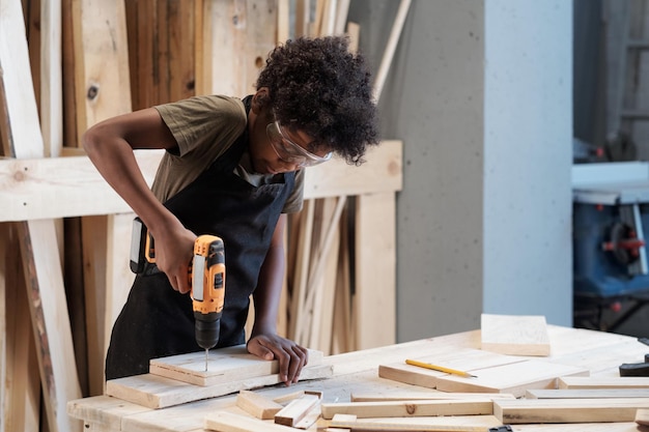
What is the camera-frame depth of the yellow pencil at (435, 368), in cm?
220.1
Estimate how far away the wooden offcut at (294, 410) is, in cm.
182.1
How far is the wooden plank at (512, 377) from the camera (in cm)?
213.5
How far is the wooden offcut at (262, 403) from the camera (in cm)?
187.7
